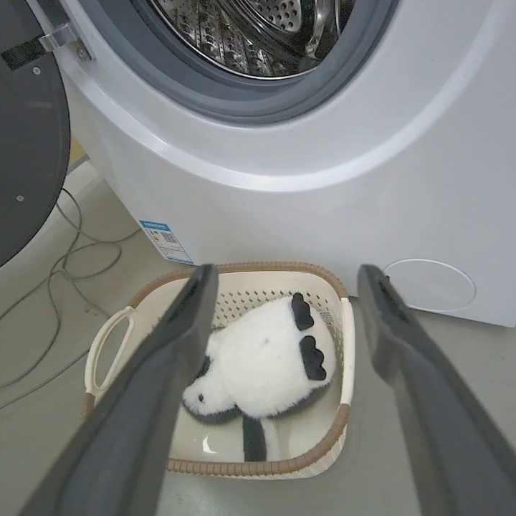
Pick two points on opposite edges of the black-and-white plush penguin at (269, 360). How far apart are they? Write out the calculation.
Actual size: about 17.8 cm
Opposite edges: (230, 419), (307, 303)
Size in pixels = sqrt((307 - 230)^2 + (419 - 303)^2) = 139 px
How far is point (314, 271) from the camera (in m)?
0.437
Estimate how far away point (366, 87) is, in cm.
31.4
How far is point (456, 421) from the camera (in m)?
0.065
